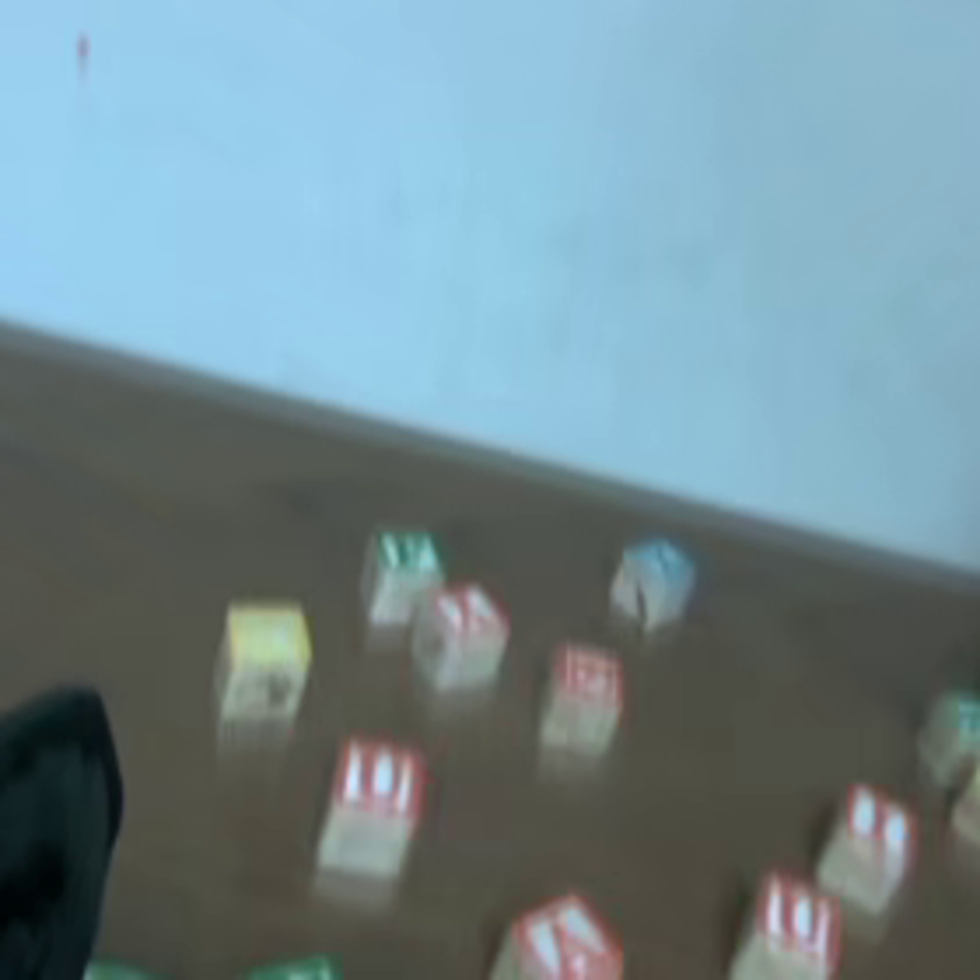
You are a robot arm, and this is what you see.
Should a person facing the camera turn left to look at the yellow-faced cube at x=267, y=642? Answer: no
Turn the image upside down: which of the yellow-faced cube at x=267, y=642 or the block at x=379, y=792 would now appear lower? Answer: the yellow-faced cube
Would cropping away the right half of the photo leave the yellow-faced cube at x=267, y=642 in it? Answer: yes
